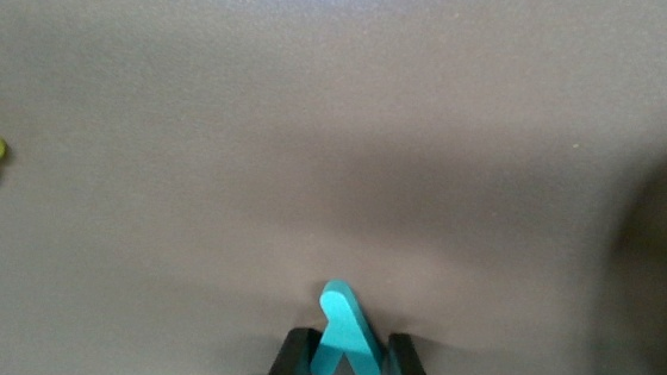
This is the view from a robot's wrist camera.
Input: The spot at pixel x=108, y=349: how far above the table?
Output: 0.000 m
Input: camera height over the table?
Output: 0.135 m
